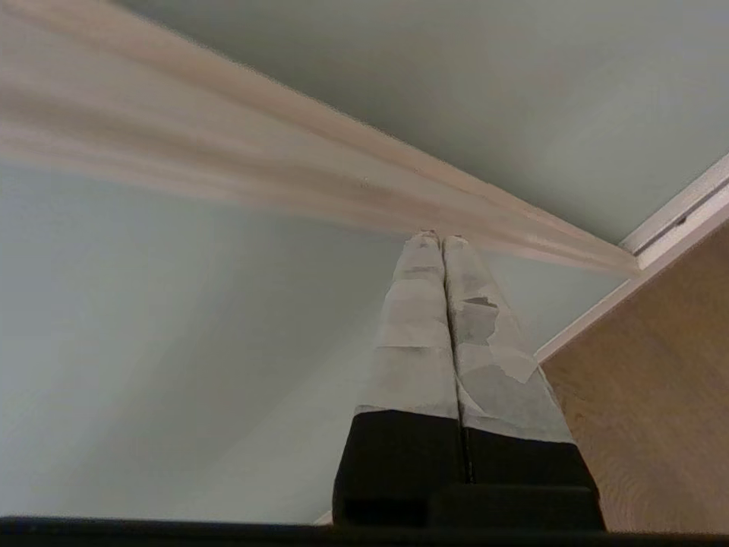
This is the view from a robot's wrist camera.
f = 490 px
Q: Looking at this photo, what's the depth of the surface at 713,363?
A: ~636 mm
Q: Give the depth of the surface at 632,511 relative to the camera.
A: ~674 mm
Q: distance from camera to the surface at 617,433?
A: ~694 mm
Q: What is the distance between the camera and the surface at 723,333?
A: ~632 mm
